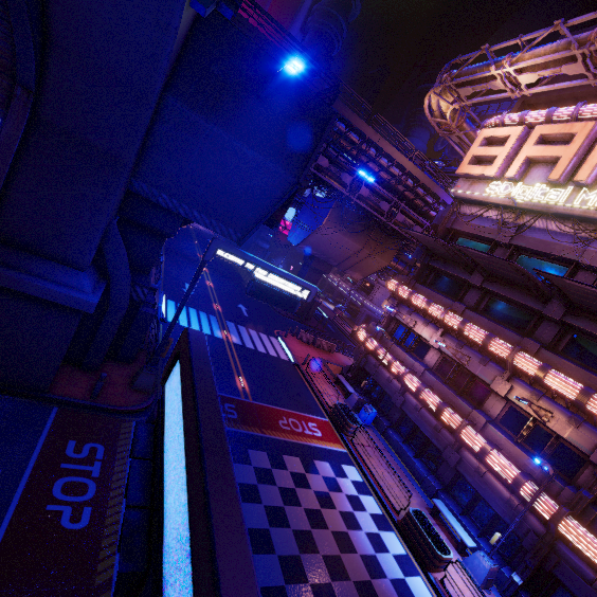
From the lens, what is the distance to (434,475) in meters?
19.1

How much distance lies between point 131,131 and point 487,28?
84.0 m

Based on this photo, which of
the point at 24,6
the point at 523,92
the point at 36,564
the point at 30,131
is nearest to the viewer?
the point at 24,6

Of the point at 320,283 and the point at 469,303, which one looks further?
the point at 320,283

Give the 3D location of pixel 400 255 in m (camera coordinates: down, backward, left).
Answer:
(-5.31, -41.58, -12.75)

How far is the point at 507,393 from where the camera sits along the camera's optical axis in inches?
672

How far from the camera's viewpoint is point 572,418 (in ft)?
47.3

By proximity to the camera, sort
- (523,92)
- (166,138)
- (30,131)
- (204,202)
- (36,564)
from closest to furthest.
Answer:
(36,564), (30,131), (166,138), (204,202), (523,92)

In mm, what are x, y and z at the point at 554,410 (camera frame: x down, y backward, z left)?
(5151, -15145, -11809)

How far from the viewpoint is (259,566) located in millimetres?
10339

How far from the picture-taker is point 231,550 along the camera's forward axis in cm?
213

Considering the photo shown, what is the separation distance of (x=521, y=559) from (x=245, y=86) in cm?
2184

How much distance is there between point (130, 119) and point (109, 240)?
182 inches

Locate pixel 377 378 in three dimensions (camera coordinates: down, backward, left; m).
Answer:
(5.95, -24.95, -5.91)

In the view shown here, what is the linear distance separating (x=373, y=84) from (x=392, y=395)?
7161cm

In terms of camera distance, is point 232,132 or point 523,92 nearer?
point 232,132

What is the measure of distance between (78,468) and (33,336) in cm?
445

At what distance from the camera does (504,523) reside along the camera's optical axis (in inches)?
620

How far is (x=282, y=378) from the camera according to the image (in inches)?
921

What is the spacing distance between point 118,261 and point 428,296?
1936 cm

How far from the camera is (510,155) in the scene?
20.6 meters

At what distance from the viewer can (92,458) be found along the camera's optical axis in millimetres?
10919

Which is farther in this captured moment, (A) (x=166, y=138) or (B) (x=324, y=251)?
(B) (x=324, y=251)
